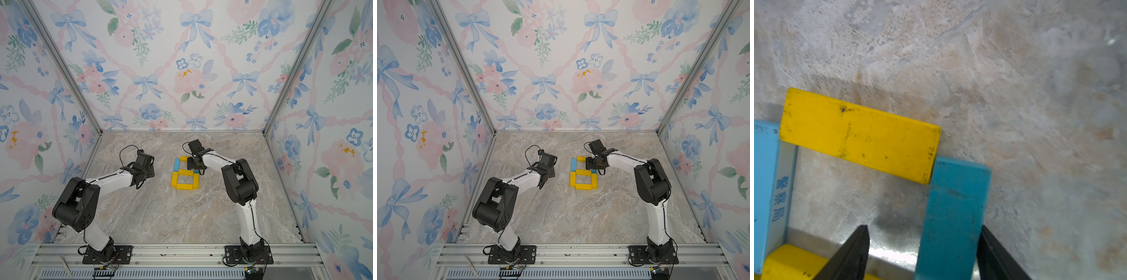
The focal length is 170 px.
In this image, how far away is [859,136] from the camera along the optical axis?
86mm

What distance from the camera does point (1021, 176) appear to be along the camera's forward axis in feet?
0.33

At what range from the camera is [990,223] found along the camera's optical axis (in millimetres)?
101

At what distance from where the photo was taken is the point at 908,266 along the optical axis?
10.3 centimetres

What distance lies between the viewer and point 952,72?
0.327 feet

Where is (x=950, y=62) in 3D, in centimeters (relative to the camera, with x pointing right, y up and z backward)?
(0.5, 4.3, -9.9)

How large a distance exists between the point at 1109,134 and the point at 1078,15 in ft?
0.20

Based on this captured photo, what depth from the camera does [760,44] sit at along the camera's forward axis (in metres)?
0.10

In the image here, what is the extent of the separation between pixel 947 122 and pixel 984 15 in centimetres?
6.1

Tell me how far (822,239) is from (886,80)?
0.11m

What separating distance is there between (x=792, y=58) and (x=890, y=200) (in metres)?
0.11

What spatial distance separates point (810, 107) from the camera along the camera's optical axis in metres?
0.09

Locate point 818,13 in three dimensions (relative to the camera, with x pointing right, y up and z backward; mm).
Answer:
(-79, 77, -100)

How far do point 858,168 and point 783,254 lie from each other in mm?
69

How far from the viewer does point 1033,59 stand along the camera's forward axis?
9.9 cm

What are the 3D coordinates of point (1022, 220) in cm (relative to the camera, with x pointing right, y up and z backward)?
(4.7, -4.3, -10.1)

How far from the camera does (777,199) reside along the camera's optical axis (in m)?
0.09

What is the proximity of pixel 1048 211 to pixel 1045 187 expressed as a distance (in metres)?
0.01
